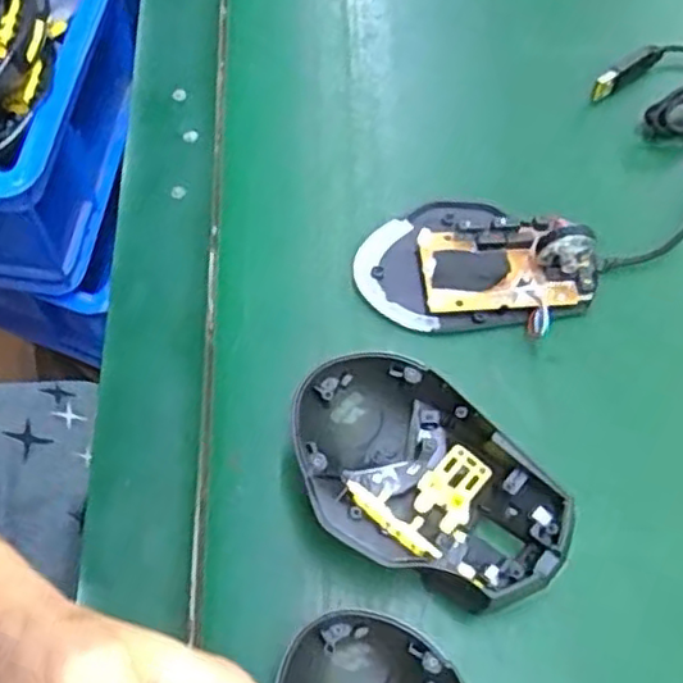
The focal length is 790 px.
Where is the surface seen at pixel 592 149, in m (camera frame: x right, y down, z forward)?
(0.130, -0.100, 0.449)

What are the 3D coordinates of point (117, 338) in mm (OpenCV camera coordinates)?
(-111, -1, 377)

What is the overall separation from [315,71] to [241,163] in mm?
76

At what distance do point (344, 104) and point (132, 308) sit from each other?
0.17m

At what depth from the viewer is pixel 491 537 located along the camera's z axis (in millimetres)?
334

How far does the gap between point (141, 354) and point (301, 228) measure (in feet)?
0.35

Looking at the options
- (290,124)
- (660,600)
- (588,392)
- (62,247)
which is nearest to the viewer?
(660,600)

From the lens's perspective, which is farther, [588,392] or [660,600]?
[588,392]

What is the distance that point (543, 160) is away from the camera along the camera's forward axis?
1.453 feet

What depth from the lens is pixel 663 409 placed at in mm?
377

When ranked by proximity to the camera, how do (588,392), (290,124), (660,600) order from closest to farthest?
1. (660,600)
2. (588,392)
3. (290,124)

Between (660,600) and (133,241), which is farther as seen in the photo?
(133,241)

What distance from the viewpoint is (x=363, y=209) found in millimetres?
421

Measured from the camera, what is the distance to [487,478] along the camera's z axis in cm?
33.6

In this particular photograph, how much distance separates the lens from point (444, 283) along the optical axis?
1.276 ft

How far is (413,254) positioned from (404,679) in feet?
0.66

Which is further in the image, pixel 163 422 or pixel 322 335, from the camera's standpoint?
pixel 322 335

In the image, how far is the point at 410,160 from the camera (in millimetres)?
442

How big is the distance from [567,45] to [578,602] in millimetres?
315

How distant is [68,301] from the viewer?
62.0 centimetres

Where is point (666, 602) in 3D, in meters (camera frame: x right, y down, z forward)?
(0.130, 0.107, 0.332)

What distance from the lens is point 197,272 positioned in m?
0.40

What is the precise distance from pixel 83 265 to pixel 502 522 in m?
0.43
